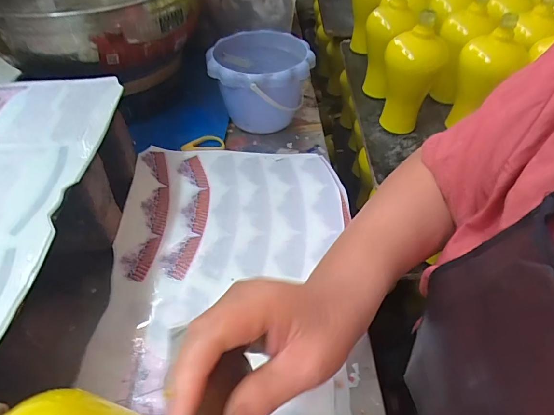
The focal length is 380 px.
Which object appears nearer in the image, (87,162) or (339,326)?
(339,326)

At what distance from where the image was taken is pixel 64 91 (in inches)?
16.93

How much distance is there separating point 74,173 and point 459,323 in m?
0.329

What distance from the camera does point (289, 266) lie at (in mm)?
434

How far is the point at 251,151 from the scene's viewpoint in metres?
0.574

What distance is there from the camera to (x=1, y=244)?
29.1 cm

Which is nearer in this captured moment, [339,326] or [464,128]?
[339,326]

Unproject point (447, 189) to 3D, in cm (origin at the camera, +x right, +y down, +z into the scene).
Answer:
(15.0, -1.6, 33.7)

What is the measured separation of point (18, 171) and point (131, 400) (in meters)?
0.227

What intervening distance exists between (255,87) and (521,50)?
502 millimetres

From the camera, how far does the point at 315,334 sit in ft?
0.721

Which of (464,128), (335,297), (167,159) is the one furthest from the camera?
(167,159)

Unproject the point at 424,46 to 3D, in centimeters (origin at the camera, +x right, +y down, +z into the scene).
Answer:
(24.6, -26.9, 63.9)

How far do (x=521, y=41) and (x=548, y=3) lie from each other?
0.466 feet

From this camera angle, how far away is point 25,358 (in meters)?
0.350

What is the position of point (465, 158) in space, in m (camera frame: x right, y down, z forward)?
(0.155, -0.041, 0.315)

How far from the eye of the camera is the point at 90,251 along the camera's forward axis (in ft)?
1.423

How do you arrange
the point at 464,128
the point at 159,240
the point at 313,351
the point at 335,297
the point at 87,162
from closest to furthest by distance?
1. the point at 313,351
2. the point at 335,297
3. the point at 464,128
4. the point at 87,162
5. the point at 159,240

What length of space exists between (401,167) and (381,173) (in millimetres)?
279

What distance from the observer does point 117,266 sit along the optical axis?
1.399 feet

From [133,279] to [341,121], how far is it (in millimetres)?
947

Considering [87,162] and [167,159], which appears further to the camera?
[167,159]

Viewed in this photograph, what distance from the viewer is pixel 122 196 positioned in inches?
17.96
